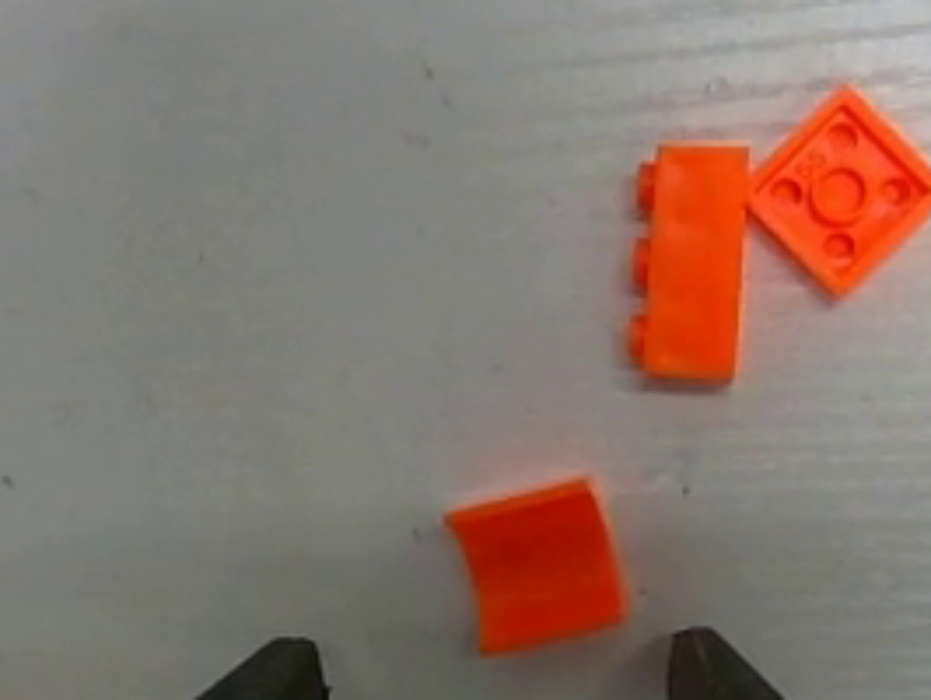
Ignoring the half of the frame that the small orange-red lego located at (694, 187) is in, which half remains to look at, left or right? Left
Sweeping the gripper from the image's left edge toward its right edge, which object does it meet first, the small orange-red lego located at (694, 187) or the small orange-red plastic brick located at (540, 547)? The small orange-red plastic brick
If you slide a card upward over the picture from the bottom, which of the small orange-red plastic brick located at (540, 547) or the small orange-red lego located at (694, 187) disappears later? The small orange-red lego
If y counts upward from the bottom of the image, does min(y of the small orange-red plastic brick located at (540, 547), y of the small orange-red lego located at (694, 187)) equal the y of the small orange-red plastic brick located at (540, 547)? Yes
